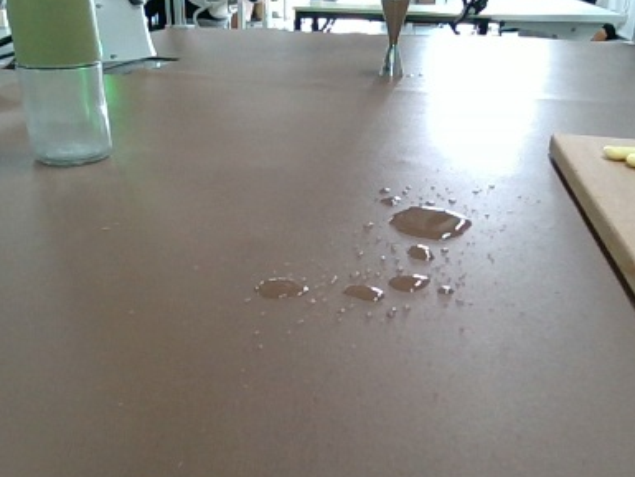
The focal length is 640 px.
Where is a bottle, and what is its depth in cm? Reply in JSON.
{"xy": [53, 22], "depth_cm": 51.9}
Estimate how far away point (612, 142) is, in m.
0.597
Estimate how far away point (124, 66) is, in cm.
107.4
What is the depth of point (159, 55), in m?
1.209
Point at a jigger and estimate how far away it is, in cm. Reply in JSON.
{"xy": [395, 25], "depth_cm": 102.4}
